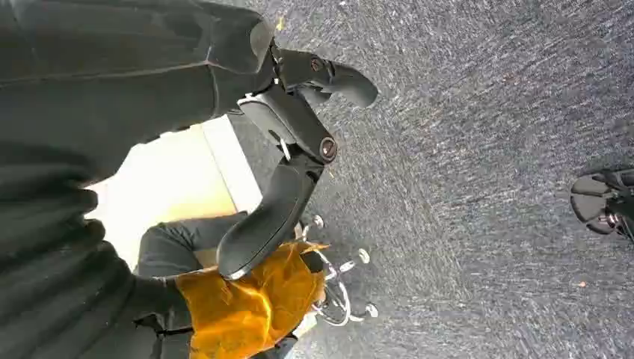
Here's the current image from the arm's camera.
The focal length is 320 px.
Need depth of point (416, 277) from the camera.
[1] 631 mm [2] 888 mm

1

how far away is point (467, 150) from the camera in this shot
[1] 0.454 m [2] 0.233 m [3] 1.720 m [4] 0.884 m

1

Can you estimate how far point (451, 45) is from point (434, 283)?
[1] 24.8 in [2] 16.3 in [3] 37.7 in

2

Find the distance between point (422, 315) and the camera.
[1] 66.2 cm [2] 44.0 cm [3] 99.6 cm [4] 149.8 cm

1

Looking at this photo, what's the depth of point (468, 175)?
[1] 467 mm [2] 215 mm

1

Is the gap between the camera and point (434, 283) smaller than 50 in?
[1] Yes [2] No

1

